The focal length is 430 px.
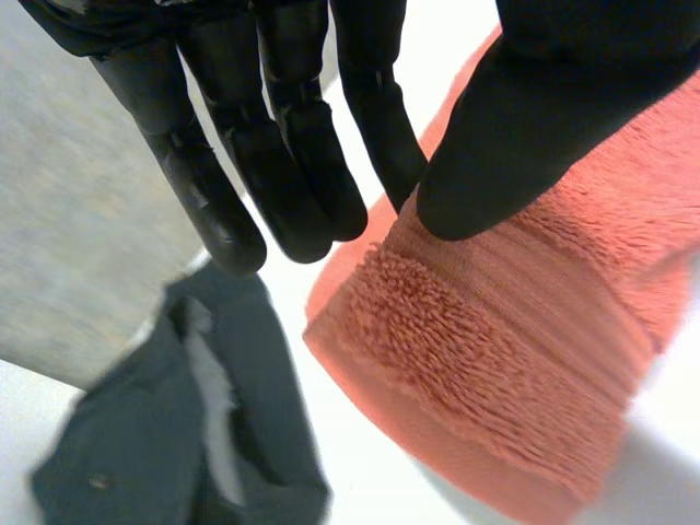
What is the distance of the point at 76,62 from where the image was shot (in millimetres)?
549

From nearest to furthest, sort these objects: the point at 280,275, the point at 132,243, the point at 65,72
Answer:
the point at 280,275
the point at 65,72
the point at 132,243

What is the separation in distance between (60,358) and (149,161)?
32.6cm

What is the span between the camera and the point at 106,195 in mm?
609

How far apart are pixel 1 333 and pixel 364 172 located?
1.833 ft

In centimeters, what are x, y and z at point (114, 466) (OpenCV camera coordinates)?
(-20.0, 16.9, 35.8)

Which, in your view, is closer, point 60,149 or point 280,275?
point 280,275

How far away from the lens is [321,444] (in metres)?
0.27

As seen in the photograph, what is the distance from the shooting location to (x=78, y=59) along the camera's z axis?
0.55m

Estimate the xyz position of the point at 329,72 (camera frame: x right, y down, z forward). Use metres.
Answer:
(-0.035, -0.316, 0.699)

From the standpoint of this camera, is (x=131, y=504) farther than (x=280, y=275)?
No

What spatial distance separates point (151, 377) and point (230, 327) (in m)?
0.09

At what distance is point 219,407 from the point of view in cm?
32.7

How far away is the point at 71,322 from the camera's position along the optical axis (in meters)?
0.63

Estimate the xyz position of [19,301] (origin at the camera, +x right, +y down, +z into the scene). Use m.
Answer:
(-0.463, 0.049, 0.594)

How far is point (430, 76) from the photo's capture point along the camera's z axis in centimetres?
44.8

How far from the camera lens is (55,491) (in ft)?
1.22

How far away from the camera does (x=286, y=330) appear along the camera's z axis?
14.20 inches

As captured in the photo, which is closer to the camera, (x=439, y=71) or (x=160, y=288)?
(x=439, y=71)

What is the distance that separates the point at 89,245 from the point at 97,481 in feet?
1.22

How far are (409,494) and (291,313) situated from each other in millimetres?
188

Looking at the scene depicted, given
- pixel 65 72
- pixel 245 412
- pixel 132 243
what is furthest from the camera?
pixel 132 243

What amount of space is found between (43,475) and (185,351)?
0.545ft
